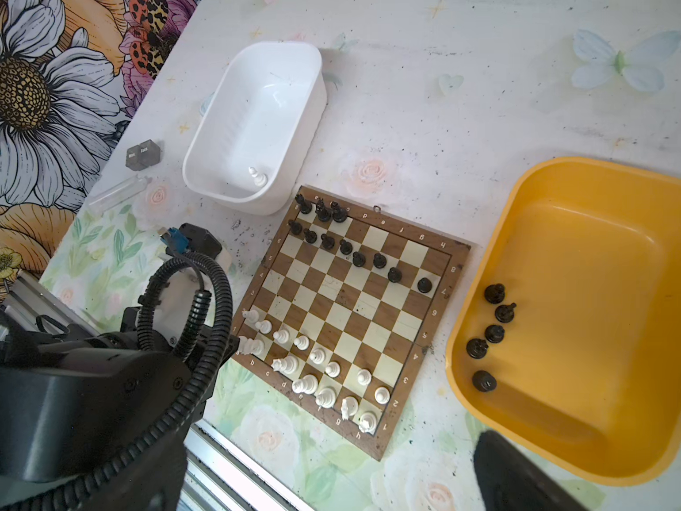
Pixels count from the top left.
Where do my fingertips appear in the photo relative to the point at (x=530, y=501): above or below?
above
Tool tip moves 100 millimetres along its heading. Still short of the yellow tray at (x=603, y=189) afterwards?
yes
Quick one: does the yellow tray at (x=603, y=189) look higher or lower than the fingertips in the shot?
higher
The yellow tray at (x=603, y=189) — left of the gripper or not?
no
